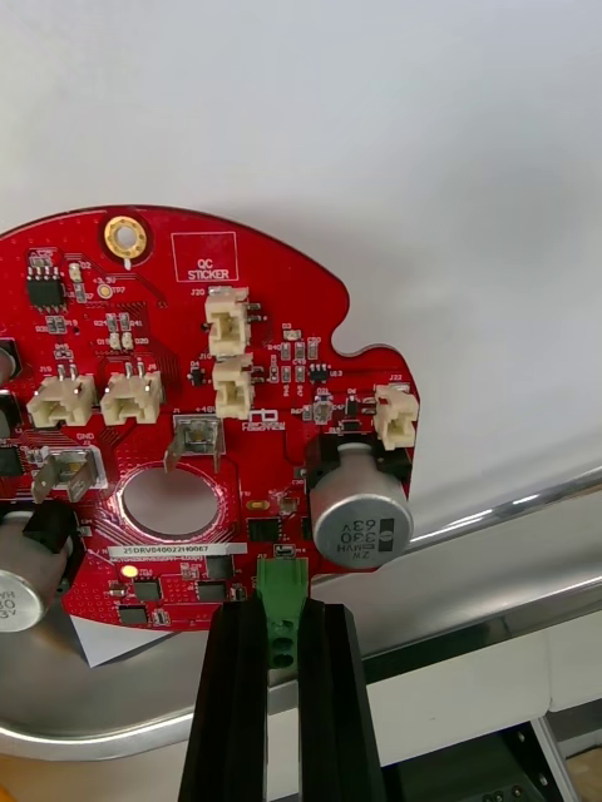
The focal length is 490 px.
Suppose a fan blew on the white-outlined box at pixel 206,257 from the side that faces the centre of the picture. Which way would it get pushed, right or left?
Left.

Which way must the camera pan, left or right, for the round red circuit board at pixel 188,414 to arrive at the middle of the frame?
Left.

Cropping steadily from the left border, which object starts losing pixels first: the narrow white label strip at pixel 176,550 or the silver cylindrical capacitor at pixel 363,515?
The narrow white label strip.

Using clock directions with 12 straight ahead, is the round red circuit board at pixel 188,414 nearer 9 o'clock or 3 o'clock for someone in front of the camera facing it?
3 o'clock.

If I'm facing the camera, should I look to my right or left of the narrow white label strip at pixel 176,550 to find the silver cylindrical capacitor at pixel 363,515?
Left.

